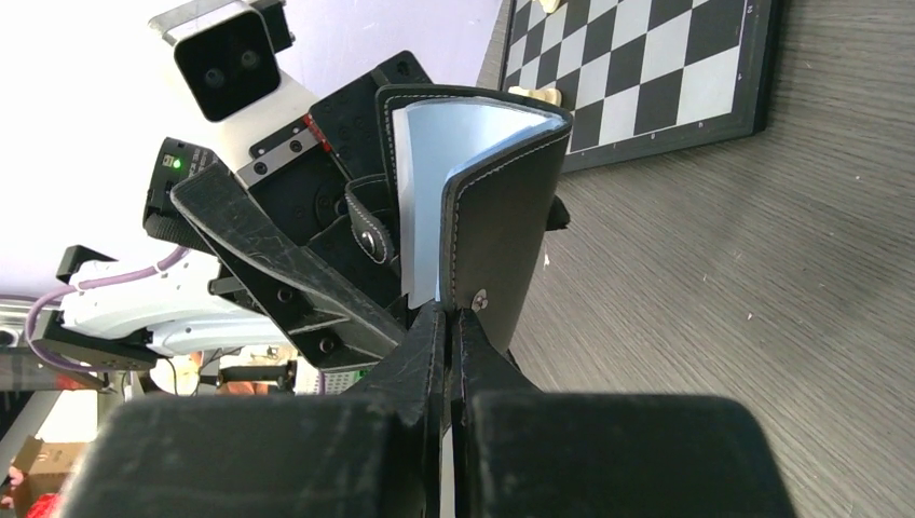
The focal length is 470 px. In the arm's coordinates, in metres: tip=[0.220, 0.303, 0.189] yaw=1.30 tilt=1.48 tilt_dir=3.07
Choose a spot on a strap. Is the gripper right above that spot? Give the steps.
Strap: at (367, 196)
Where the gripper would land: (797, 368)
Error right in the image ≈ -0.043 m
Error up in the image ≈ 0.065 m
Image right, in the arm's axes = (cos(yaw), sin(yaw)) = (cos(1.30), sin(1.30)) = (0.267, 0.964)
Image up, in the arm's axes = (-sin(yaw), cos(yaw)) = (-0.964, 0.267)
Move = error right × image right + error up × image up = -0.043 × (0.267, 0.964) + 0.065 × (-0.964, 0.267) = (-0.074, -0.024) m
Target = tip + move = (0.220, 0.303) + (-0.074, -0.024) = (0.146, 0.279) m
Distance to move = √((-0.074)² + (-0.024)²) = 0.078 m
Lined up (within 0.02 m)? 0.078 ≥ 0.02, so no
